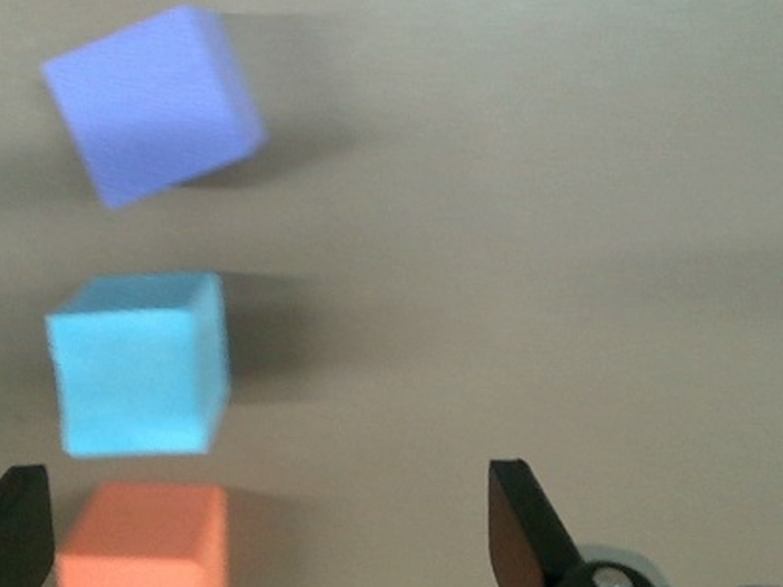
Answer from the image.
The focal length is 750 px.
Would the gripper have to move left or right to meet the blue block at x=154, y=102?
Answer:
I'd say left.
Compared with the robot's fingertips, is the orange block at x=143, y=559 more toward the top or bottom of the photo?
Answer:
The orange block at x=143, y=559 is closer to the bottom edge than the robot's fingertips.
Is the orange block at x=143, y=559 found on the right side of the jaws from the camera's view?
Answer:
no
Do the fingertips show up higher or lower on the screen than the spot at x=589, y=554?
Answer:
The fingertips are higher in the picture.
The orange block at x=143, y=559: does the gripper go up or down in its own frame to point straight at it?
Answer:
It's down.
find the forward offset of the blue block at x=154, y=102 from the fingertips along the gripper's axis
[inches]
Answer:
Something like 4.5 in.
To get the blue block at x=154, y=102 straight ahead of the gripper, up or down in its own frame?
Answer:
You'd move up.
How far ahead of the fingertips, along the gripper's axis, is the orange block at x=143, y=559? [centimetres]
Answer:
15.0 cm from the fingertips.
